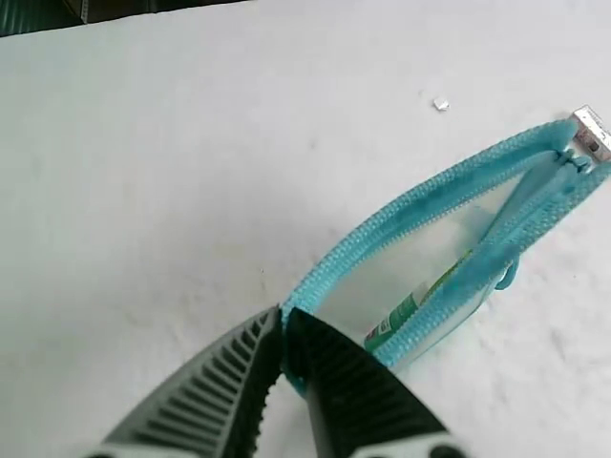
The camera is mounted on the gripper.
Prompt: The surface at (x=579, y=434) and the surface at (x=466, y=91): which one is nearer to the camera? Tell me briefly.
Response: The surface at (x=579, y=434) is nearer the lens.

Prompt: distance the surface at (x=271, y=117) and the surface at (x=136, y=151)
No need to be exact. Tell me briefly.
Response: Somewhere around 12 centimeters.

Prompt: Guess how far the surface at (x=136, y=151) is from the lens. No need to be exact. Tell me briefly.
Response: 36 centimeters, roughly.

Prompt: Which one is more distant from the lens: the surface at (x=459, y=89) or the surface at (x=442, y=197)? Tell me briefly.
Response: The surface at (x=459, y=89).

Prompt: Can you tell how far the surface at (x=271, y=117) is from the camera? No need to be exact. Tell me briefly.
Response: Estimated at 36 centimeters.

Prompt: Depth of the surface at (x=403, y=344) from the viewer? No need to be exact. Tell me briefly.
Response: About 15 centimeters from the camera.

